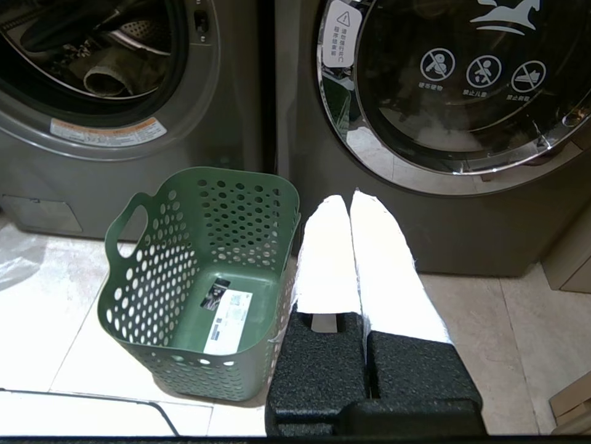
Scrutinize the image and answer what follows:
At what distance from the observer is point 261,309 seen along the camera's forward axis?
949mm

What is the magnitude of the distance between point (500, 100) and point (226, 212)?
0.585m

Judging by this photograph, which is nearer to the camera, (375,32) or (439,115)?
(375,32)

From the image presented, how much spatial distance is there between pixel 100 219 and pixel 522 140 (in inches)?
37.28

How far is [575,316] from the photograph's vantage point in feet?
3.146

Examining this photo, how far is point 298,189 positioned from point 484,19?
0.466m

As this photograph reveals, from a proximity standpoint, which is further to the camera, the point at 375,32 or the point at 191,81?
the point at 191,81

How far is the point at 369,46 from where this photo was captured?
0.613 meters

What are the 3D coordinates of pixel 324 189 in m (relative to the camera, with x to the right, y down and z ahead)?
(0.065, -0.072, 0.851)

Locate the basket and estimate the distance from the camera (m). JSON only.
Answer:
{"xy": [203, 278], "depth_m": 0.991}

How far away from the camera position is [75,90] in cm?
85.8

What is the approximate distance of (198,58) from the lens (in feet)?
2.349

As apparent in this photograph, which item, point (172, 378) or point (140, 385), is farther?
point (140, 385)

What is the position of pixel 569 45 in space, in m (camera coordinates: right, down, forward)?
(0.418, -0.269, 0.578)

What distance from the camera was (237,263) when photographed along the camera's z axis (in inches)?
39.36

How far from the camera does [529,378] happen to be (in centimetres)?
85.9

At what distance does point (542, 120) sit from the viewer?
670 mm

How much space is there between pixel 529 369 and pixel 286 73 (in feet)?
2.715
